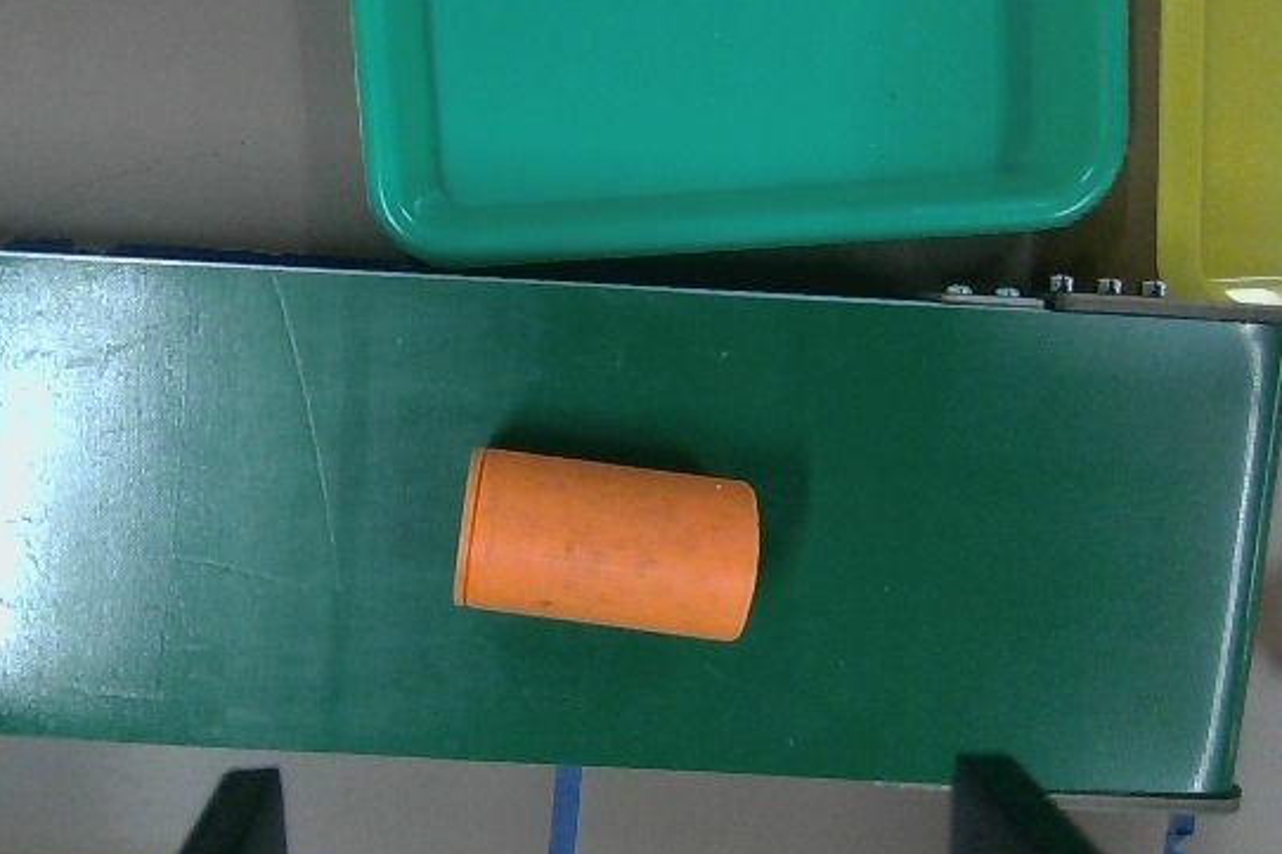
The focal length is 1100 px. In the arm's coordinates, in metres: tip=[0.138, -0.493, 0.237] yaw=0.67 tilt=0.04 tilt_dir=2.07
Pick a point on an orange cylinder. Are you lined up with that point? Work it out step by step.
Orange cylinder: at (585, 542)
Spot straight below the gripper: (571, 561)
Error right in the picture ~ 0.004 m
Error up in the picture ~ 0.005 m
Picture right, in the arm's axes = (cos(yaw), sin(yaw)) = (cos(0.67), sin(0.67)) = (0.784, 0.621)
Picture up, in the arm's axes = (-sin(yaw), cos(yaw)) = (-0.621, 0.784)
Move = error right * picture right + error up * picture up = 0.004 * (0.784, 0.621) + 0.005 * (-0.621, 0.784) = (0.000, 0.006) m
New position = tip + move = (0.138, -0.493) + (0.000, 0.006) = (0.138, -0.487) m
Distance to move = sqrt(0.000**2 + 0.006**2) = 0.006 m
Lined up (within 0.02 m)? 0.006 < 0.02, so yes
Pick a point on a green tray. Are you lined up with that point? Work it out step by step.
Green tray: at (649, 36)
Spot straight below the gripper: (571, 561)
Error right in the picture ~ 0.033 m
Error up in the picture ~ 0.163 m
Picture right, in the arm's axes = (cos(yaw), sin(yaw)) = (cos(0.67), sin(0.67)) = (0.784, 0.621)
Picture up, in the arm's axes = (-sin(yaw), cos(yaw)) = (-0.621, 0.784)
Move = error right * picture right + error up * picture up = 0.033 * (0.784, 0.621) + 0.163 * (-0.621, 0.784) = (-0.075, 0.148) m
New position = tip + move = (0.138, -0.493) + (-0.075, 0.148) = (0.063, -0.345) m
Distance to move = sqrt((-0.075)**2 + 0.148**2) = 0.166 m
Lined up (within 0.02 m)? 0.166 >= 0.02, so no
